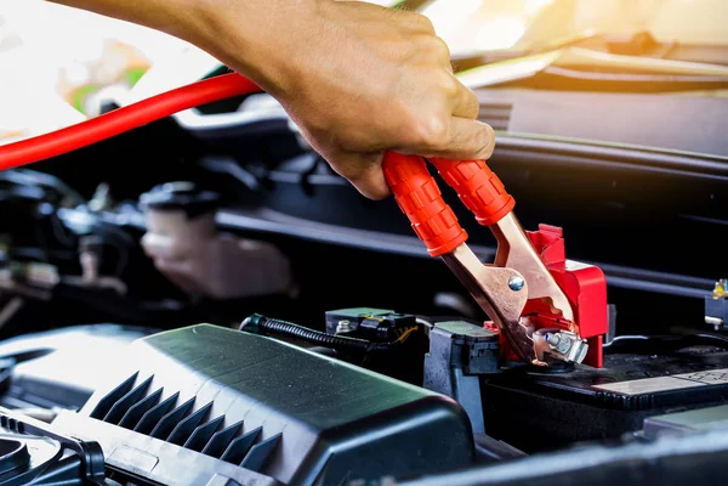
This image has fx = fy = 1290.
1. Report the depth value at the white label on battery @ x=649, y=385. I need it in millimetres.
691 mm
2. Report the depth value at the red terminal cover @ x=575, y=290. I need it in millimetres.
725 mm
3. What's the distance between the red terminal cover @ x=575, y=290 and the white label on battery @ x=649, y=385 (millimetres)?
69 mm
